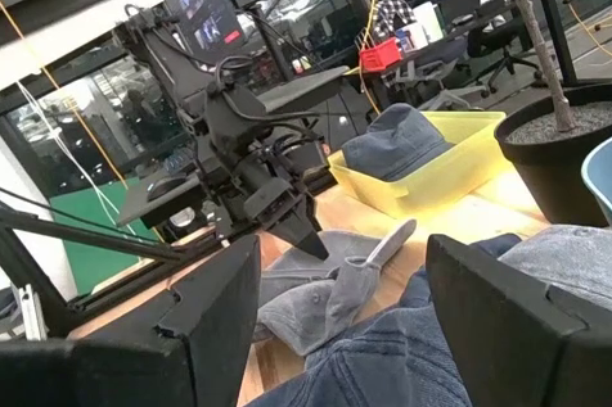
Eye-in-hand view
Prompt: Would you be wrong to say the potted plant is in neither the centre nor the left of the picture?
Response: no

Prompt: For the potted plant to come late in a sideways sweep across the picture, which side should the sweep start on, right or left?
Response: left

